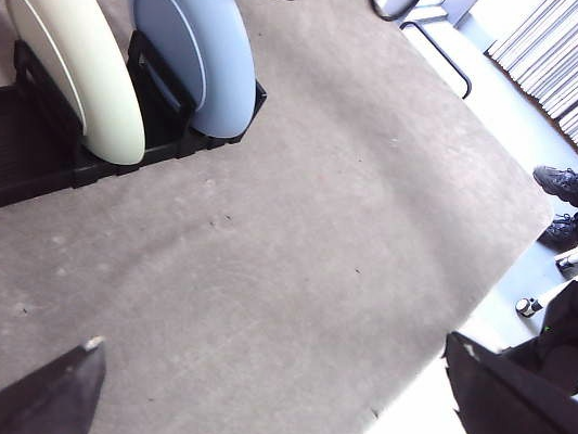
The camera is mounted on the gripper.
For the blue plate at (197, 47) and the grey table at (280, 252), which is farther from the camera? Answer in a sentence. The grey table lies farther out.
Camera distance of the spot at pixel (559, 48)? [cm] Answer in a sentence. The depth is 328.2 cm.
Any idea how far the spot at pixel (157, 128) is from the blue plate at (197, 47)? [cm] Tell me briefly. Roughly 14.8 cm.
